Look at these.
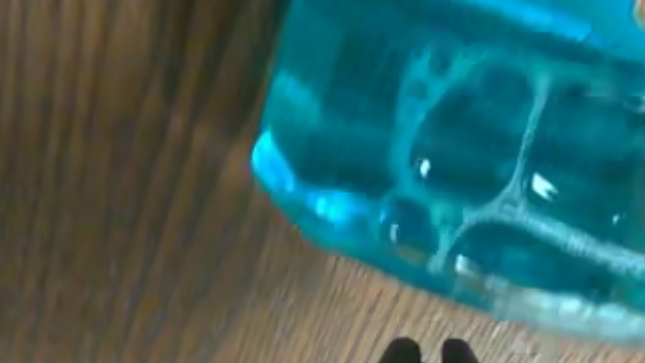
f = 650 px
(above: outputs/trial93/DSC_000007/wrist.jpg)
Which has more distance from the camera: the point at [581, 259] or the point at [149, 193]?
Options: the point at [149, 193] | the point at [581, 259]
the point at [149, 193]
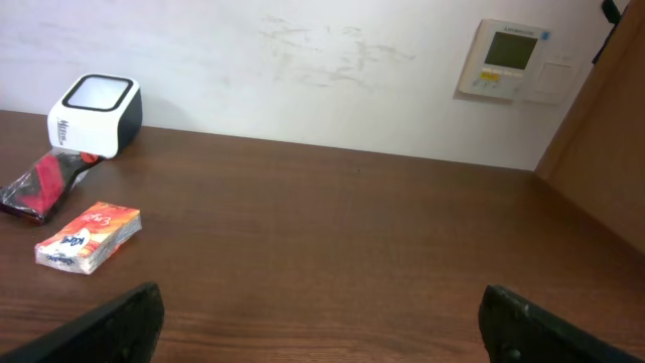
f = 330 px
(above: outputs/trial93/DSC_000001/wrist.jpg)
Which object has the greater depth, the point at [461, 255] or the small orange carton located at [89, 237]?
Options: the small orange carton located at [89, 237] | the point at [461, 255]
the point at [461, 255]
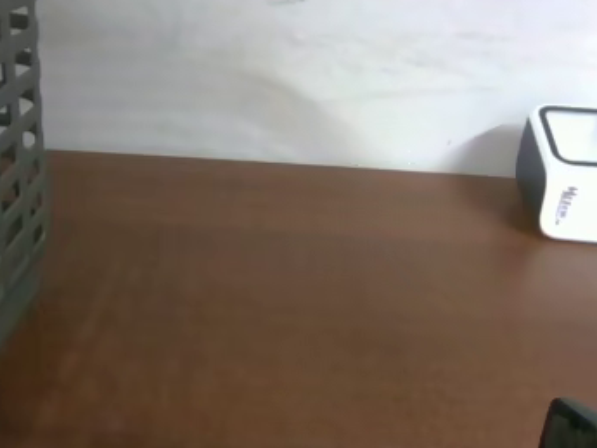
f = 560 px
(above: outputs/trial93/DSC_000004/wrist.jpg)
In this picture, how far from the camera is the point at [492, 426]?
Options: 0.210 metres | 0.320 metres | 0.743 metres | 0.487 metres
0.320 metres
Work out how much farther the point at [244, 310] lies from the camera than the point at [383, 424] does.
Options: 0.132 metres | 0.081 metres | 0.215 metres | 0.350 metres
0.081 metres
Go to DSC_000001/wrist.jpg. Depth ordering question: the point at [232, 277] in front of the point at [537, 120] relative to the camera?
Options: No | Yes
Yes
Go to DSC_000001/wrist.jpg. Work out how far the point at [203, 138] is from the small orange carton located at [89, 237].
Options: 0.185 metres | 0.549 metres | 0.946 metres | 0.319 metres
0.319 metres
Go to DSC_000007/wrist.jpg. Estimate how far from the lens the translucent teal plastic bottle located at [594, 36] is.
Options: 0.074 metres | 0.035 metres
0.074 metres
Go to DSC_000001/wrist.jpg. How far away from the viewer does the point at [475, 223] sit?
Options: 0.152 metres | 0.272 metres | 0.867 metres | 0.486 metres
0.486 metres
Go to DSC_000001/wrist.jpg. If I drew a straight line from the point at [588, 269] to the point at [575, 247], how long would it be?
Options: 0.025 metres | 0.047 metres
0.047 metres
